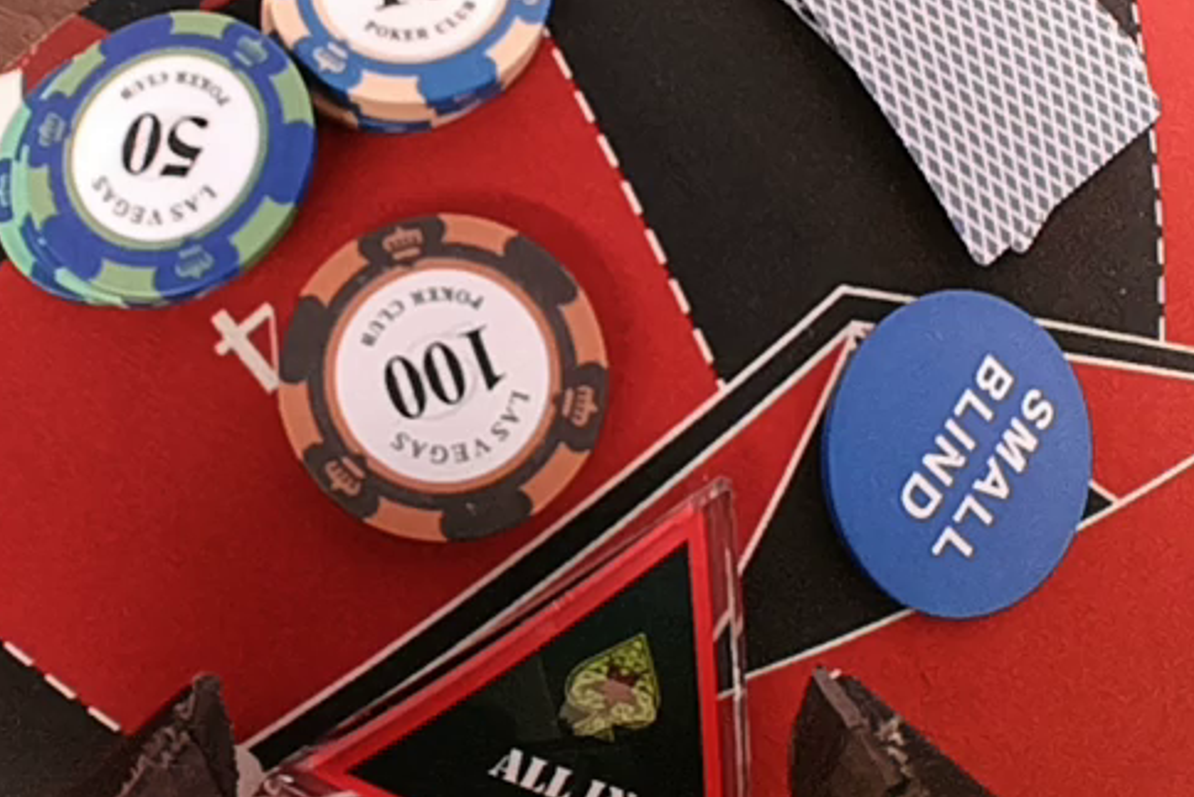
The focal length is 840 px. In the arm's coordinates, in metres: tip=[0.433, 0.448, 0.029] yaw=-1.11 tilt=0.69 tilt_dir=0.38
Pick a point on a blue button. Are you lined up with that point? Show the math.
Blue button: pixel (958, 437)
Spot straight below the gripper: (520, 728)
Offset right in the image ≈ 0.064 m
Offset up in the image ≈ 0.034 m
Image right, in the arm's axes = (cos(yaw), sin(yaw)) = (cos(-1.11), sin(-1.11)) = (0.445, -0.896)
Image up, in the arm's axes = (-sin(yaw), cos(yaw)) = (0.896, 0.445)
Move = offset right * image right + offset up * image up = 0.064 * (0.445, -0.896) + 0.034 * (0.896, 0.445) = (0.059, -0.042) m
Goal = tip + move = (0.433, 0.448) + (0.059, -0.042) = (0.492, 0.406) m
Distance to move = sqrt(0.059^2 + (-0.042)^2) = 0.072 m
Lined up (within 0.02 m)? 0.072 >= 0.02, so no
